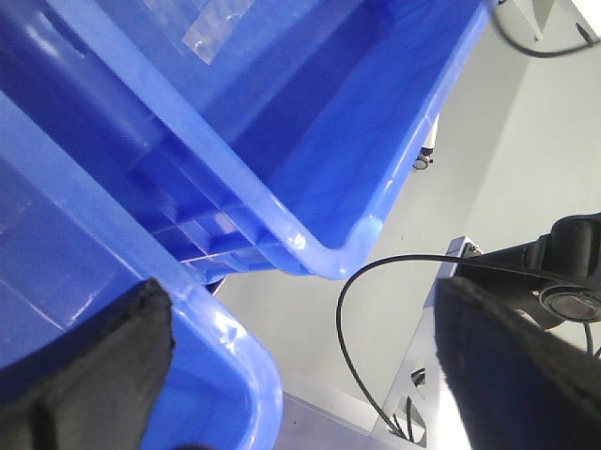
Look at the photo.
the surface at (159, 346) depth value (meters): 0.103
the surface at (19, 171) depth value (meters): 0.152
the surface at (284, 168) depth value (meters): 0.414
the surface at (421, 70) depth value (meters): 0.365
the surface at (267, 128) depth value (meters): 0.426
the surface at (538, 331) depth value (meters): 0.082
